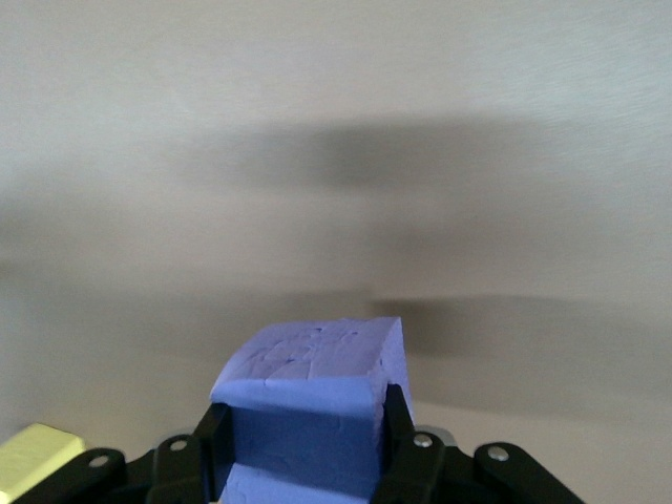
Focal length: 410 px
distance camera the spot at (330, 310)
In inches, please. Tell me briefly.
9.3 inches or so.
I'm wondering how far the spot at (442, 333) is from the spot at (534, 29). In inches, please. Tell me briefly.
Roughly 5.7 inches in a straight line.
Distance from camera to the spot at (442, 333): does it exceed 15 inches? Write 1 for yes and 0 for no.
0
